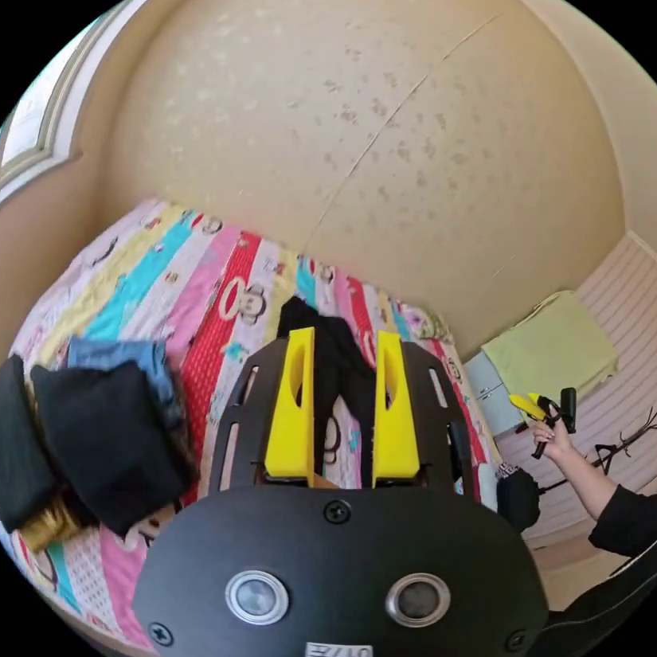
Question: Quick one: depth of the spot at pixel 182,171? In centimetres, please.
Answer: 73.6

Question: Which would the camera see as farther away: the spot at pixel 399,201 or the spot at pixel 519,334?
Answer: spot at pixel 519,334

Question: Need depth of the spot at pixel 362,186 from the camera. In centimetres, please.
Answer: 87.5

Question: Tell me how far it is between the spot at pixel 182,171 and the spot at pixel 158,316. In centimetres, please.
Answer: 70.9

Question: Could you estimate how far the spot at pixel 413,315 is from the camera? In centimetres, please.
Answer: 126.5

Question: Find the distance between the spot at pixel 502,291 and the camera. In centimetres, please.
Answer: 136.4

Question: Is it more than 130 cm from the camera to the spot at pixel 158,316? Reply YES or NO.
Answer: NO.

Question: In the actual world, the spot at pixel 519,334 is how far from the spot at pixel 413,315? In centimetres, please.
Answer: 128.6

